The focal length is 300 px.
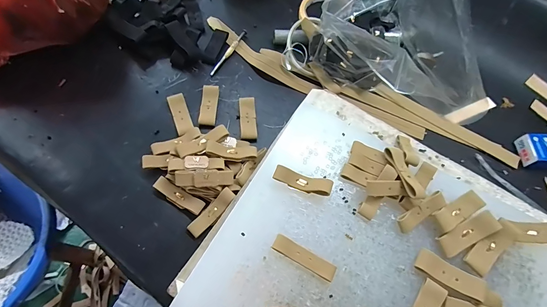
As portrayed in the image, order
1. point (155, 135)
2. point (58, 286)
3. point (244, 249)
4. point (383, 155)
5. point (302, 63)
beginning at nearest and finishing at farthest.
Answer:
point (244, 249)
point (383, 155)
point (155, 135)
point (302, 63)
point (58, 286)

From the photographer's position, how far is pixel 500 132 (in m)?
0.43

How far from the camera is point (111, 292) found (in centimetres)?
91.3

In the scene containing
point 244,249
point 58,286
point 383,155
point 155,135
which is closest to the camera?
point 244,249

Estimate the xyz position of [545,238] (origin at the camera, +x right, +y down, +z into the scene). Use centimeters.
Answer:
(26.8, 8.4, 30.2)

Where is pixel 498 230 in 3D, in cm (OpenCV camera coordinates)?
(21.8, 7.5, 29.6)

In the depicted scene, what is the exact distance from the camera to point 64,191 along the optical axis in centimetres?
34.2

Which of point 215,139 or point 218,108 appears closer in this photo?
point 215,139

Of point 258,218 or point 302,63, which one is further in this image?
point 302,63

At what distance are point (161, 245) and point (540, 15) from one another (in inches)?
23.99

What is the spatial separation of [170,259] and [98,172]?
0.435 ft

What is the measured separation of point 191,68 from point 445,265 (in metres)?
0.38

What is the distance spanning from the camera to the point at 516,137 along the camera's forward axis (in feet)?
1.38

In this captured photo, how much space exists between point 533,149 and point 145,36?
532 millimetres

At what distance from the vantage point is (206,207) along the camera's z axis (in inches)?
13.21

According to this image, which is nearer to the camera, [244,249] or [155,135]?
[244,249]

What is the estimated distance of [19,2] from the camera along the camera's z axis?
0.33m

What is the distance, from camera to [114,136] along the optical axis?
0.37 m

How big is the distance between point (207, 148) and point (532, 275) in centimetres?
35.1

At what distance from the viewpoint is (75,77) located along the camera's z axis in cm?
40.7

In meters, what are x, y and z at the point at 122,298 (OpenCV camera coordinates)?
(-0.436, 0.418, 0.877)

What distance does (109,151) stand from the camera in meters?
0.36

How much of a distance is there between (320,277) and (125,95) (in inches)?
12.99
